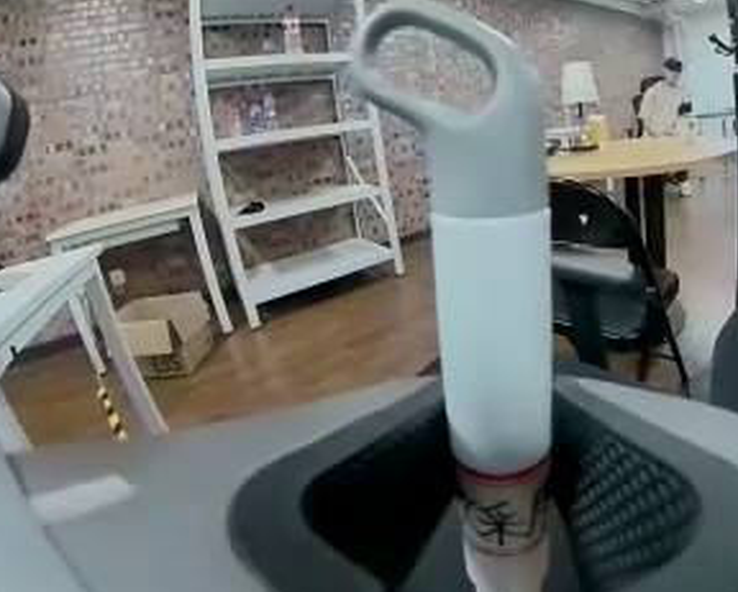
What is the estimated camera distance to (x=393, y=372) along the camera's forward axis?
1.632 metres

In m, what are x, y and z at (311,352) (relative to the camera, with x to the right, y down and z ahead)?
(-0.271, 0.265, 1.946)

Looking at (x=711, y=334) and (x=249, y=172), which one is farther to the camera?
(x=249, y=172)

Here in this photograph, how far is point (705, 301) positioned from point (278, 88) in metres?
2.888

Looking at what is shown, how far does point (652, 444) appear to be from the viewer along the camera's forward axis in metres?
0.061

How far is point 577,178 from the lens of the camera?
3.016 feet

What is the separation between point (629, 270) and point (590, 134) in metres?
1.243

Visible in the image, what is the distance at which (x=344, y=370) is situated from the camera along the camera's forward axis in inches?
68.52

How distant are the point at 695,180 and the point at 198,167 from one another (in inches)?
172.10

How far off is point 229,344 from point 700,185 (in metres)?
4.147

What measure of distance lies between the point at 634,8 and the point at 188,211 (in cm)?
549.5

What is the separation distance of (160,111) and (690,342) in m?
3.129

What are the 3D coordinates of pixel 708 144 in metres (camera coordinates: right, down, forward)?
(1.130, -0.469, 0.892)

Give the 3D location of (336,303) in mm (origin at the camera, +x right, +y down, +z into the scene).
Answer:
(-186, 46, 2379)

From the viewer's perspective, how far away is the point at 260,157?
2.630 meters

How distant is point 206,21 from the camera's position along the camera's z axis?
2.156 meters

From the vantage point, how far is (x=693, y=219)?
7.046 feet

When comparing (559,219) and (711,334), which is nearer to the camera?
(559,219)

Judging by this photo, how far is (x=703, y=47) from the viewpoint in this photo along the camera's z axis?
105.08 inches

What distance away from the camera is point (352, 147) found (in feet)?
9.213

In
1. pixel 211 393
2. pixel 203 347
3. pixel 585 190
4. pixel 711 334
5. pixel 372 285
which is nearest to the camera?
pixel 585 190

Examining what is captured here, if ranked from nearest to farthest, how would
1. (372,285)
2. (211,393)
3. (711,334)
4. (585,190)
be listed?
(585,190) < (711,334) < (211,393) < (372,285)

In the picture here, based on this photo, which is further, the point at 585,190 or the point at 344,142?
the point at 344,142
